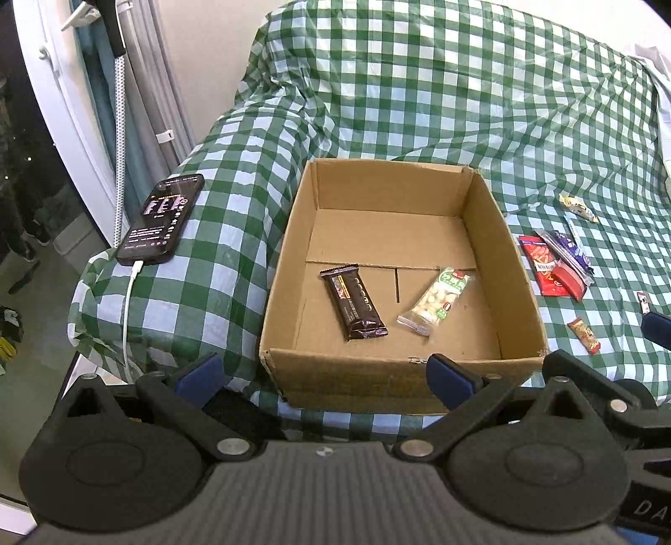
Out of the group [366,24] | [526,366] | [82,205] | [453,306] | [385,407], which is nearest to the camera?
[526,366]

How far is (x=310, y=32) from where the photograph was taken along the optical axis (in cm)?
54.8

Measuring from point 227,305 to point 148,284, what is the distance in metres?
0.09

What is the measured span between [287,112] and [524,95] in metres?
0.57

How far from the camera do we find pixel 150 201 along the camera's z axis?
0.35m

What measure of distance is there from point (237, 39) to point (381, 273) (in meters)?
0.83

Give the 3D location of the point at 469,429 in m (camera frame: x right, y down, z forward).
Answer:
(0.035, 0.037, 0.064)

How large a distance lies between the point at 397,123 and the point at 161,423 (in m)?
0.74

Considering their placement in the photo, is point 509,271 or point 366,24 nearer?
point 509,271

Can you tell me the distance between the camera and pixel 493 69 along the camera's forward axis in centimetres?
52.9

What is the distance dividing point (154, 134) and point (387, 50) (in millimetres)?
636

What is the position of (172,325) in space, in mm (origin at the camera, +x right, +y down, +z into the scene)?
(-143, 43, 263)

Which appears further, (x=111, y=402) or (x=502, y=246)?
(x=502, y=246)

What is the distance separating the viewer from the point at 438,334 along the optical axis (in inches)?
14.51

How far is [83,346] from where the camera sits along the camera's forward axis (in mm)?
278

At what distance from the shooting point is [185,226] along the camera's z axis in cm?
33.2

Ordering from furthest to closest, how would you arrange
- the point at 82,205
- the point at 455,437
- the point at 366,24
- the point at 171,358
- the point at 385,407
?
the point at 82,205
the point at 366,24
the point at 385,407
the point at 171,358
the point at 455,437

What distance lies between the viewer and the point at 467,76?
55.4 centimetres

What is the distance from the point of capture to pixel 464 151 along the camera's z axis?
1.892 ft

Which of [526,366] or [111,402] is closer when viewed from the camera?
[111,402]

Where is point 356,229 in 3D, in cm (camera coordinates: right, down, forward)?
(4.9, -8.1, 50.2)

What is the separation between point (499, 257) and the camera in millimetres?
363

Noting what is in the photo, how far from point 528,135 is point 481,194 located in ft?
1.05
